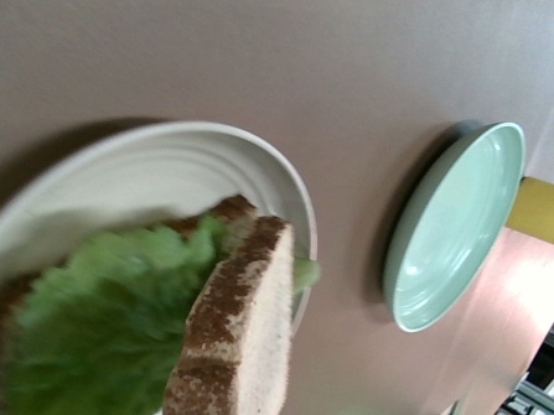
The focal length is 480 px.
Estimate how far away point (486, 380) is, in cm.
99.8
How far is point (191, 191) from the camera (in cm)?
22.3
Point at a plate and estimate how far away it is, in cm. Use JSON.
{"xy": [452, 219], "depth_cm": 45.9}
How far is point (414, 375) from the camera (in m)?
0.627
